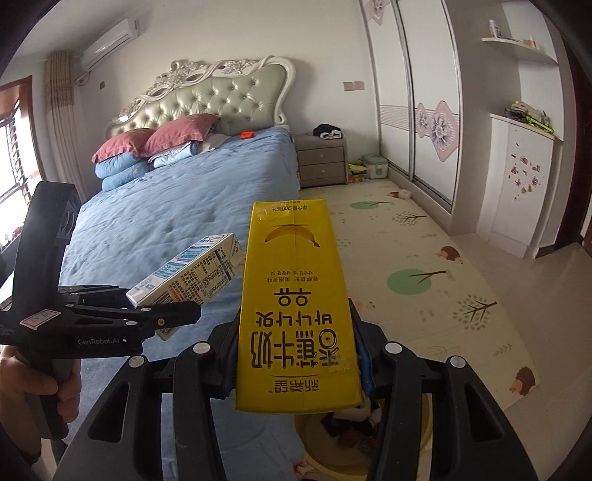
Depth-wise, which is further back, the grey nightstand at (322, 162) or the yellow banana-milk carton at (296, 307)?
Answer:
The grey nightstand lies farther out.
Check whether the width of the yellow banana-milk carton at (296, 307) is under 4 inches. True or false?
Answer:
true
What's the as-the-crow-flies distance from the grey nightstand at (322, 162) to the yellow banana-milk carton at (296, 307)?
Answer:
Looks like 182.0 centimetres.
